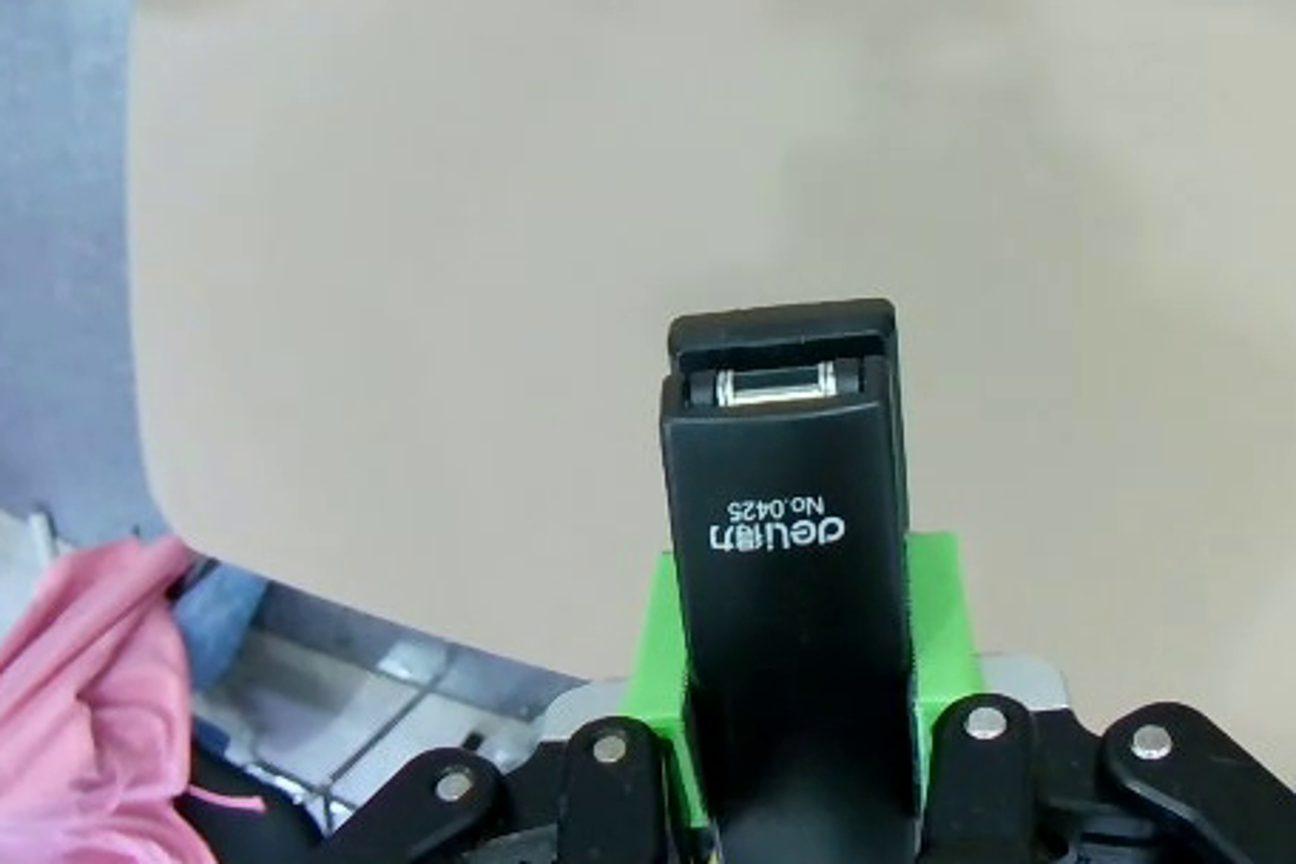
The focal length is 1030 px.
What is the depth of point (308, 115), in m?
0.404
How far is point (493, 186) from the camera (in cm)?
39.4
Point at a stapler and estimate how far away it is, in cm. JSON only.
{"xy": [785, 680], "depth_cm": 12.1}
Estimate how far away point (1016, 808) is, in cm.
8.9
